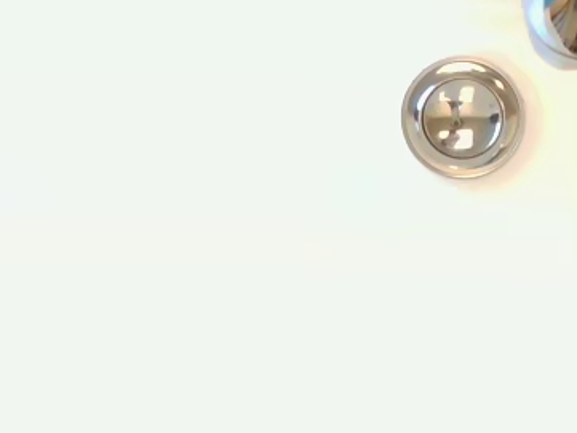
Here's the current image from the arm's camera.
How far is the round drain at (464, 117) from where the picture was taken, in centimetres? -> 44.8 centimetres
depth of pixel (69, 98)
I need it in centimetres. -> 45.9 centimetres
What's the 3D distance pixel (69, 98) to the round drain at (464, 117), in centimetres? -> 18.8 centimetres
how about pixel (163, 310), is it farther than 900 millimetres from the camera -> no
